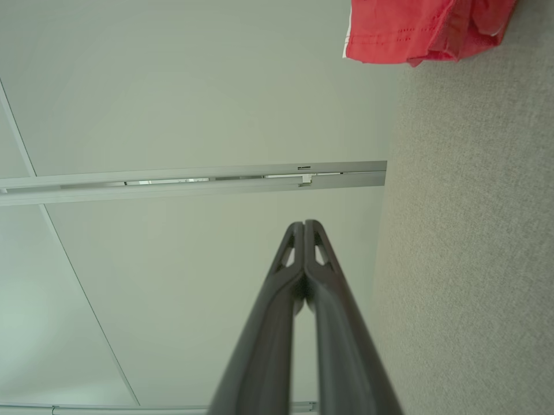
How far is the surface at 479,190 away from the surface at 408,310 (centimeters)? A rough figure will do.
Around 18 centimeters, point to point.
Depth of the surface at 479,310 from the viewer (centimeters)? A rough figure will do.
18 centimeters from the camera.
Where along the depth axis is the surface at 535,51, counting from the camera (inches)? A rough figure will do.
It's about 4 inches away.
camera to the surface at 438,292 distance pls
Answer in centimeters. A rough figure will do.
Approximately 23 centimeters.
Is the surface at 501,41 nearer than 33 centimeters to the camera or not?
yes
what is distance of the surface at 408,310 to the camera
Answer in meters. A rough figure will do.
Looks like 0.29 meters.
